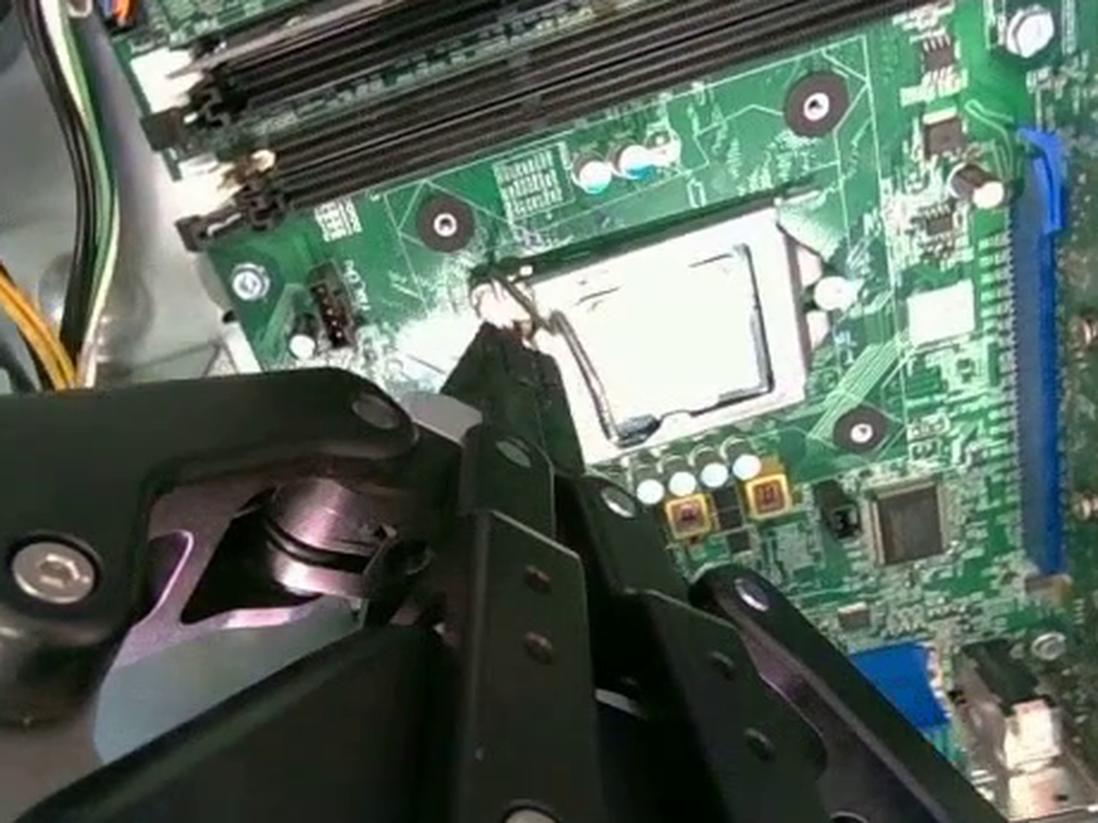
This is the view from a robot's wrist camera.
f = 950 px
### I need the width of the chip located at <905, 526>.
Approximately 0.016 m.

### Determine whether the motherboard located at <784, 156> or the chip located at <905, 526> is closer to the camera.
The motherboard, by the look of it.

